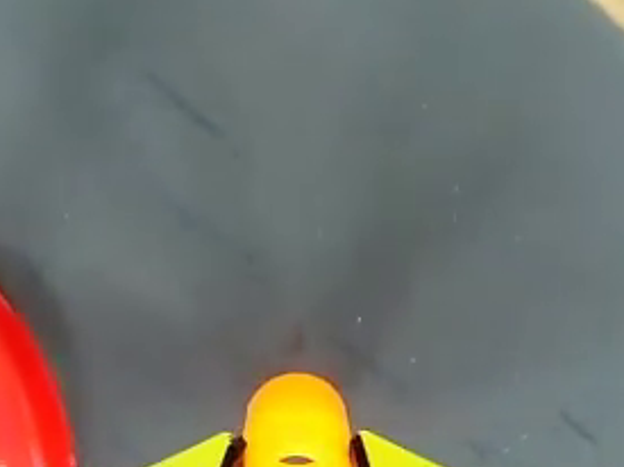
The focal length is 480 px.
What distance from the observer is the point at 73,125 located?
7.24 inches

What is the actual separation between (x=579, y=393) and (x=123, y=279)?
0.621 feet

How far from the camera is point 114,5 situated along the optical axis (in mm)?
193

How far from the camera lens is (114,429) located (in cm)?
16.6

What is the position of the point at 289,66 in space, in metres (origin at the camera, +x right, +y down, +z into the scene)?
(-0.009, -0.068, 0.187)

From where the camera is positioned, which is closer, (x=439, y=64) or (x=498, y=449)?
(x=498, y=449)

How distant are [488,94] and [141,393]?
0.184 metres

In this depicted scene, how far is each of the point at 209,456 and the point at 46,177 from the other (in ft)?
0.457

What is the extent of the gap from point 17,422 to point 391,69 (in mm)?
202

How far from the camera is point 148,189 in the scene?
0.180 meters

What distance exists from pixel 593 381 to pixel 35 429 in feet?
0.734

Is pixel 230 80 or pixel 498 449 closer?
pixel 498 449

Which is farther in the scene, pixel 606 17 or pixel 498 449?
pixel 606 17

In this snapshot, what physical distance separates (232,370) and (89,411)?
0.062m

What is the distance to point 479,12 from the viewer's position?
0.192m

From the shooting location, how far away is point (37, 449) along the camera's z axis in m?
0.145

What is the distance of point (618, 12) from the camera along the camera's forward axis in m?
0.995

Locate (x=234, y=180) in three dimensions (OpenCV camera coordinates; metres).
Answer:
(-0.029, -0.020, 0.180)

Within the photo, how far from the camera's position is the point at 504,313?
173mm

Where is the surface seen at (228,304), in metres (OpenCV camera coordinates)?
(-0.031, 0.026, 0.174)

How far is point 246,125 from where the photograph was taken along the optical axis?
7.23 inches
